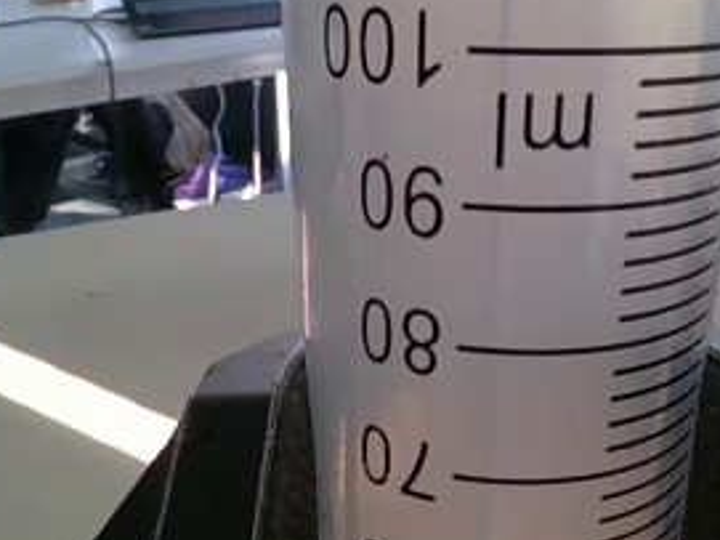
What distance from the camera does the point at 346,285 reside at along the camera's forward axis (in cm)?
7.8

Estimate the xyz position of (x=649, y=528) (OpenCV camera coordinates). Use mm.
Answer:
(23, 20, 81)

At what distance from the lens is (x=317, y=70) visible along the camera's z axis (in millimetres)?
74

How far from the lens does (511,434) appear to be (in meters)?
0.075

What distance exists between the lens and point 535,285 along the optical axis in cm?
7.1

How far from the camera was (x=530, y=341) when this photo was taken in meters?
0.073

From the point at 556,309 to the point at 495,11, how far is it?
20 mm

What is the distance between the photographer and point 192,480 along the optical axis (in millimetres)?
72

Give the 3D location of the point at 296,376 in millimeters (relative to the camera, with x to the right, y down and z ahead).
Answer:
(-5, 9, 88)

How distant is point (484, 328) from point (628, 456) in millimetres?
16

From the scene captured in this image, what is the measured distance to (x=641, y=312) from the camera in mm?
73

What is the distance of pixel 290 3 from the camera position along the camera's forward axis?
0.251ft

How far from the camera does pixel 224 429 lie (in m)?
0.077

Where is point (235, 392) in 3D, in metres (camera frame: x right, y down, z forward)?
(-0.010, 0.010, 0.083)

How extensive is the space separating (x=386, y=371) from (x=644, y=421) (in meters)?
0.019

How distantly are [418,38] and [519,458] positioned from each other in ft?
0.100

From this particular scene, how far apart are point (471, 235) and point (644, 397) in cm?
1.8
